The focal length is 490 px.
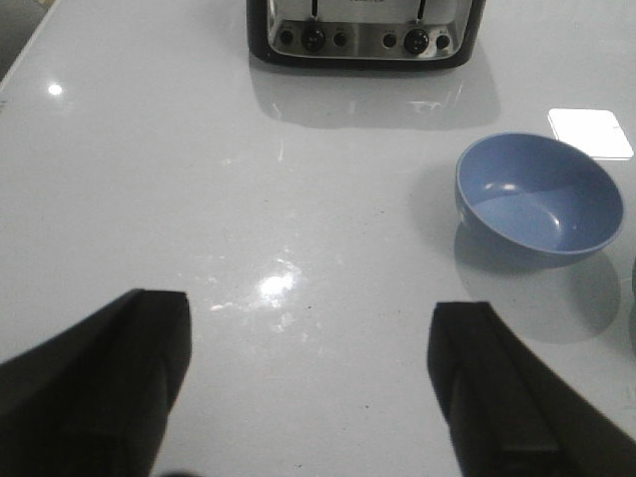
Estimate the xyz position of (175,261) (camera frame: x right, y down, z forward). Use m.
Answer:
(-0.121, 0.019, 0.421)

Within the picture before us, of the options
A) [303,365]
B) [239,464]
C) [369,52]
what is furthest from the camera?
[369,52]

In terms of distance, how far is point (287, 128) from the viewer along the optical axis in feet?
1.723

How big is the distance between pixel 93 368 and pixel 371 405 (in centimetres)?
29.6

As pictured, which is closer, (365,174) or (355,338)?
(355,338)

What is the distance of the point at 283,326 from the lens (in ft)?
1.273

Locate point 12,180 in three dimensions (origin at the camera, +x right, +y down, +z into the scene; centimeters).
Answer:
(-29.0, -5.5, 46.9)

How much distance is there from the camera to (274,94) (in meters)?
0.560

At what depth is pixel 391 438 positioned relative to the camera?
0.342 m

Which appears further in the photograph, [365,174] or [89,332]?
[365,174]

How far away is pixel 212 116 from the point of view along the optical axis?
534 mm

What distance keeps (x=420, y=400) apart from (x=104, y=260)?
27.8 centimetres

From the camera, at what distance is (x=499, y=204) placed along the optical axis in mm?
463

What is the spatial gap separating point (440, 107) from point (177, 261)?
0.336 meters

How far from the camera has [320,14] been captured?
0.531 meters

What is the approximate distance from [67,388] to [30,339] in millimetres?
351

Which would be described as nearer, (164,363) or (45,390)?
(45,390)

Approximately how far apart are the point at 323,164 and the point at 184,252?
163 millimetres

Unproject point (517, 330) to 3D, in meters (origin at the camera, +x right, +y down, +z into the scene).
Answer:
(0.157, 0.072, 0.393)

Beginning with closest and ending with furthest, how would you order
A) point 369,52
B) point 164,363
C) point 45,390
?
point 45,390 → point 164,363 → point 369,52

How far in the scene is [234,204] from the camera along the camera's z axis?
459 millimetres

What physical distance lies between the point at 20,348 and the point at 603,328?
448 mm

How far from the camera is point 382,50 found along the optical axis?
55.3cm
